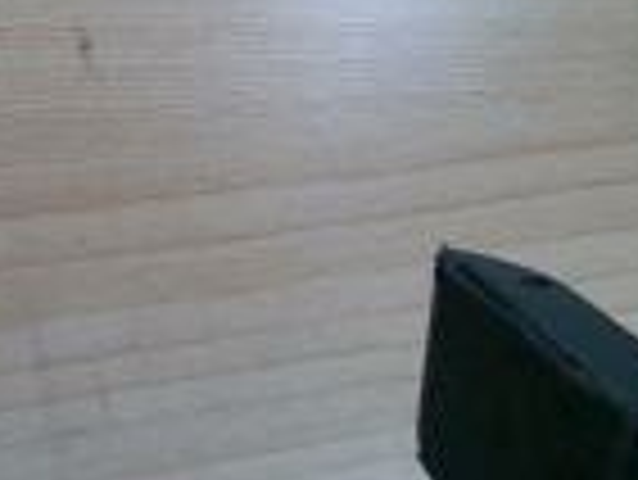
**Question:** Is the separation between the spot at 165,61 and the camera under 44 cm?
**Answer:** Yes.

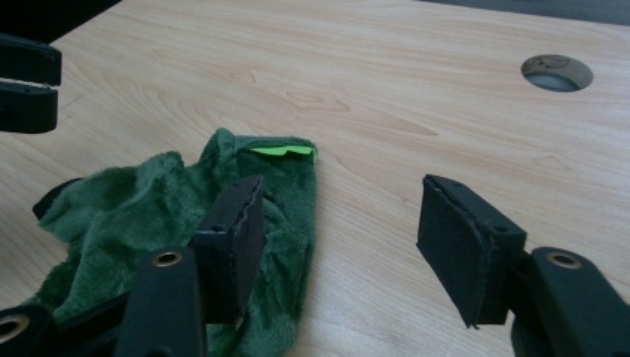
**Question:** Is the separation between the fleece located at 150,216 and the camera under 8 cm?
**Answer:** No.

